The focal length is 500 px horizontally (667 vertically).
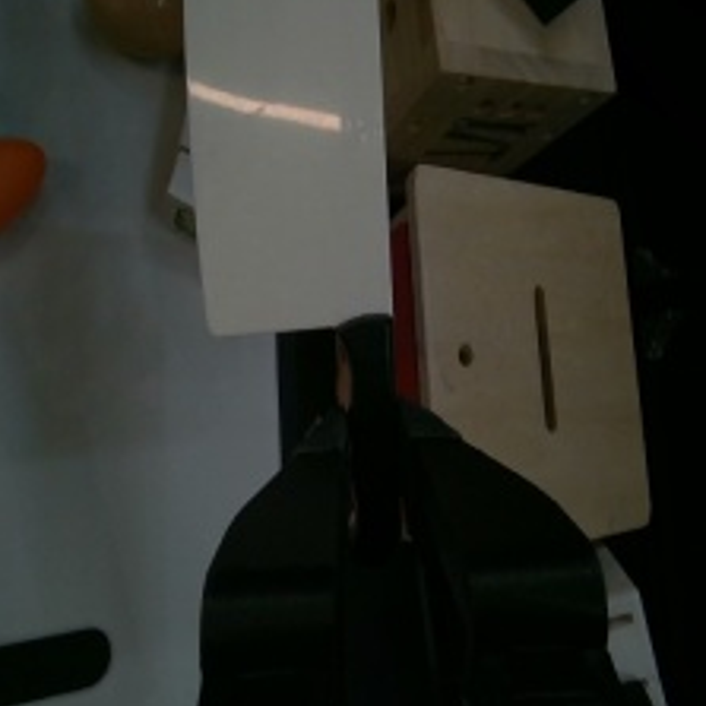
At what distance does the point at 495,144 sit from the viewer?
1.105 feet

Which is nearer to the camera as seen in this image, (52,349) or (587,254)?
(52,349)

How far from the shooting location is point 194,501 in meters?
0.273

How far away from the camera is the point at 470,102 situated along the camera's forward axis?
28.9 cm

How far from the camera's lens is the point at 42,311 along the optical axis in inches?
10.07

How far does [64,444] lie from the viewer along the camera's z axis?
0.251 metres

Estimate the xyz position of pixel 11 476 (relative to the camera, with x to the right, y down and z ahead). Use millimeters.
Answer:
(-167, 45, 238)

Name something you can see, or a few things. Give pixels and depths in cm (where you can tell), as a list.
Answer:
- cleaver [286,140]
- white cutting board [55,441]: 24.9 cm

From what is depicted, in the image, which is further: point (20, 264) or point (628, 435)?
point (628, 435)

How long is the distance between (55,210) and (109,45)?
0.277 ft

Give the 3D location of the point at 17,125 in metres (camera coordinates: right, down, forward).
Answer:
(-0.179, -0.091, 0.264)

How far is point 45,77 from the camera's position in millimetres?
274

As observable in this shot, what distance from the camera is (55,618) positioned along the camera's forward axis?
23.7 cm

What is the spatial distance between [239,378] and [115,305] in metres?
0.074

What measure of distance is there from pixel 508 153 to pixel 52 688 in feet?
1.180

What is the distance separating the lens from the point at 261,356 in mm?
303

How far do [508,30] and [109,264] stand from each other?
0.244 metres

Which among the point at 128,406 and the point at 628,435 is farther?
the point at 628,435
